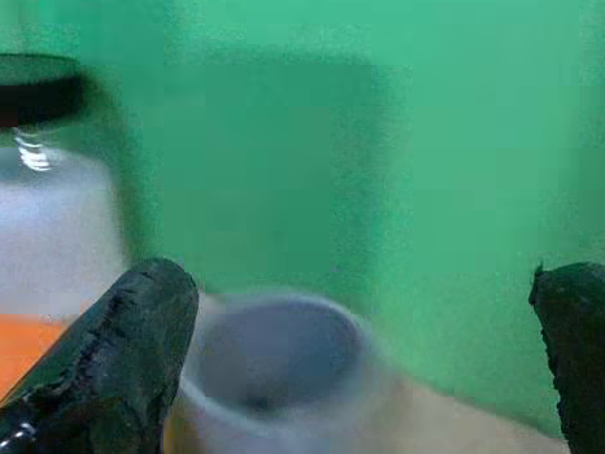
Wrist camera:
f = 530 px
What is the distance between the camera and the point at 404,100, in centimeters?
23.6 cm
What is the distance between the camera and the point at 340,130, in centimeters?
26.1 cm
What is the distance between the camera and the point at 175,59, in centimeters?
30.6 cm
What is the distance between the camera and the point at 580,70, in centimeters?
19.1 cm
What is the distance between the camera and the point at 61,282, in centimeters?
33.1 cm
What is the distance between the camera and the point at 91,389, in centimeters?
6.4 cm
